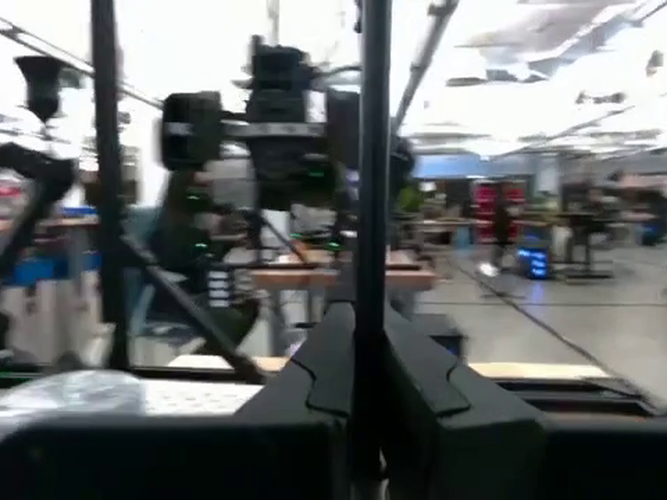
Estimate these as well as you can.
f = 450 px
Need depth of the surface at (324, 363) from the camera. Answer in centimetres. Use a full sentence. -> Relative to the camera, the surface at (324, 363) sits at a depth of 7 cm.
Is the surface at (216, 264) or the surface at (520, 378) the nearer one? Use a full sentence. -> Between the surface at (216, 264) and the surface at (520, 378), the lens is nearest to the surface at (520, 378).
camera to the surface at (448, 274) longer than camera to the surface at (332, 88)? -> Yes
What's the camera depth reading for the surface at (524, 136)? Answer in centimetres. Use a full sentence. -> The distance from the camera to the surface at (524, 136) comes out to 525 cm.
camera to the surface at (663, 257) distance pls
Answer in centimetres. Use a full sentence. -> Measured from the camera, the surface at (663, 257) is 502 cm away.
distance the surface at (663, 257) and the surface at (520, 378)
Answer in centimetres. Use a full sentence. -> Taking depth into account, the surface at (663, 257) and the surface at (520, 378) are 549 cm apart.
